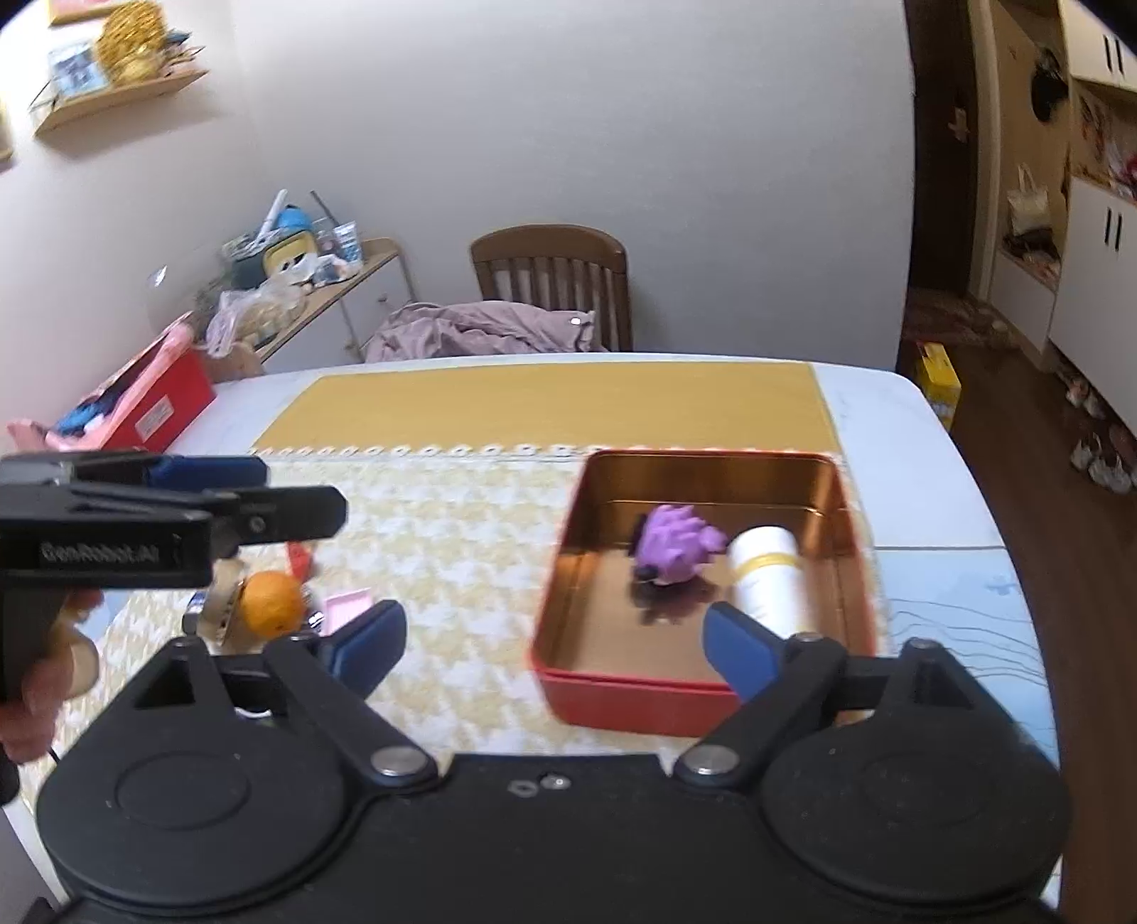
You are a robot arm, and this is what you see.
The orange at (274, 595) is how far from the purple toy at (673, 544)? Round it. 11 inches
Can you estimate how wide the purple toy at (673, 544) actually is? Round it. 2 inches
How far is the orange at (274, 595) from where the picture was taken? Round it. 14 inches
